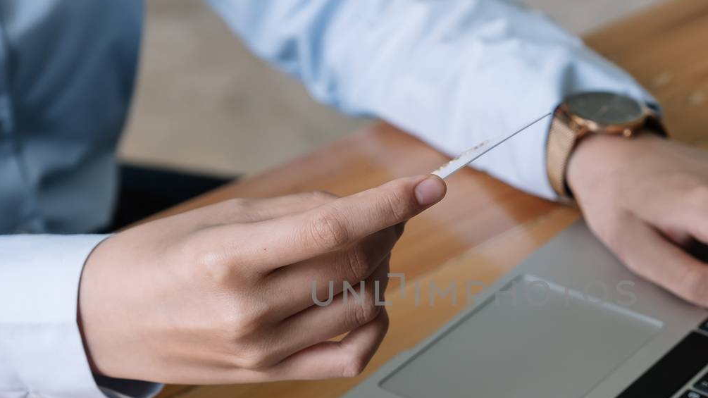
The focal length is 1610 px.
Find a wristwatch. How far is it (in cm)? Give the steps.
Pixel: (589, 123)
Edge pixels: (546, 157), (638, 101)
Size in the image = √((638 - 546)² + (157 - 101)²) = 108 px
Physical size ≈ 5.6 cm
Depth = focal length × physical size / size in the image = 1610 × 5.6 / 108 = 83.5 cm
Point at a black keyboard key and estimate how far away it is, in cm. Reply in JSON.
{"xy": [649, 391], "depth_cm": 68.7}
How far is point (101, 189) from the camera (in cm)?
98.4
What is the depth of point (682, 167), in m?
0.789
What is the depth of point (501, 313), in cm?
74.3
